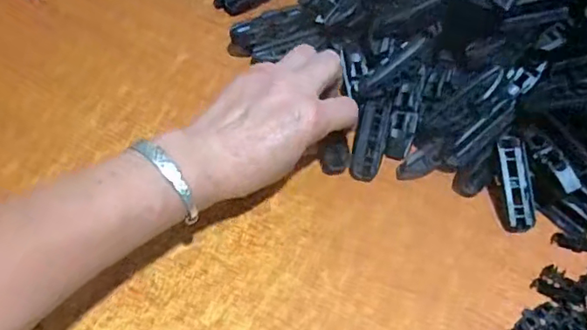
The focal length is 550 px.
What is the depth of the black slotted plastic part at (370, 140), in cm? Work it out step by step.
Opposite edges: (376, 100), (363, 181)
True size: about 6.7 cm
Size in the image = sqrt((376 - 363)^2 + (181 - 100)^2) = 82 px
Depth = focal length * true size / size in the image = 550 * 6.7 / 82 = 44.9 cm
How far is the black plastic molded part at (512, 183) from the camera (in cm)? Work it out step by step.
Opposite edges: (502, 135), (519, 232)
True size: about 7.6 cm
Size in the image = sqrt((519 - 502)^2 + (232 - 135)^2) = 98 px
Depth = focal length * true size / size in the image = 550 * 7.6 / 98 = 42.7 cm
